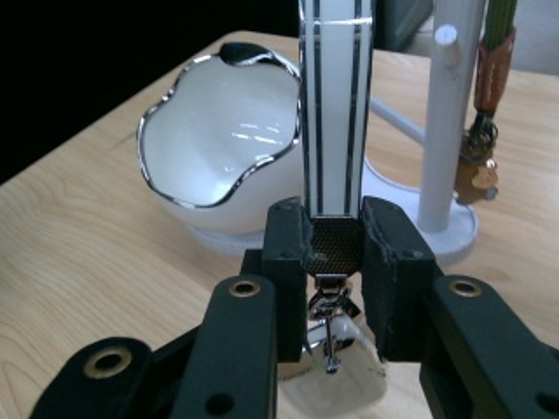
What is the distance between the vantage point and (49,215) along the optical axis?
1.209 ft

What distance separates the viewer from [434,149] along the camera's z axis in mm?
201

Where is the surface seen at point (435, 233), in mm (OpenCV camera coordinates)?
(103, 16, 244)

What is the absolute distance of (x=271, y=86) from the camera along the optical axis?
0.26 metres

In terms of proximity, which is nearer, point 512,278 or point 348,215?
point 348,215

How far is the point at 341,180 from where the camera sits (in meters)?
0.09

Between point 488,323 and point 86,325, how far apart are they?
0.28 meters

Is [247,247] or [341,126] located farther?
[247,247]

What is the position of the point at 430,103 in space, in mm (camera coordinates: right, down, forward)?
(75, -53, 185)

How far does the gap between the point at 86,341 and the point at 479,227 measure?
0.28 metres

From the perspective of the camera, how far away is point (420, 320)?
0.248ft

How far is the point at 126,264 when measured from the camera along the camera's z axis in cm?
30.4

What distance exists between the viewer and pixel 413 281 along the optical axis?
7.3 centimetres

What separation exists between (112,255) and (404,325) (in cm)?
28.7

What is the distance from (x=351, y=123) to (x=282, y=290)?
0.132 ft

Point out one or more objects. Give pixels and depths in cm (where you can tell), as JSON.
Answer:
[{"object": "stand", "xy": [449, 131], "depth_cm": 18.9}, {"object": "white strap", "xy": [334, 105], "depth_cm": 8.4}, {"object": "small metal clasp", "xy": [329, 329]}]

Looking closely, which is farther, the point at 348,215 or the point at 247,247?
the point at 247,247

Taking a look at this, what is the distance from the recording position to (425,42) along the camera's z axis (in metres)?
1.68
